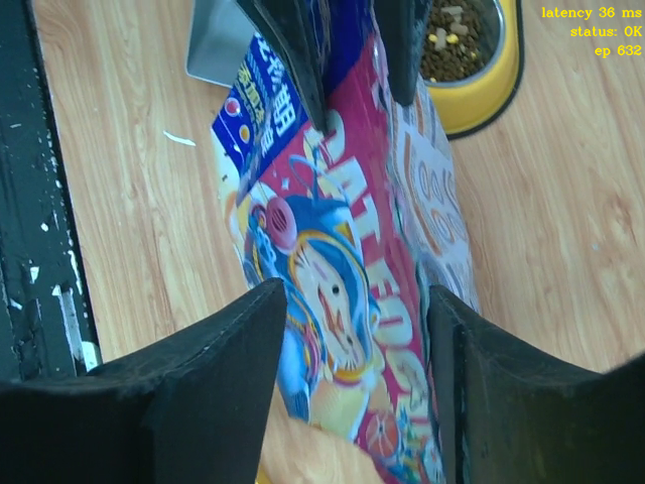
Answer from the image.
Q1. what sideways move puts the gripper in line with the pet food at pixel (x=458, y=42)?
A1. Right 9.7 centimeters.

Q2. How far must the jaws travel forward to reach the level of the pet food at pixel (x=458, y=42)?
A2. 37.2 centimeters.

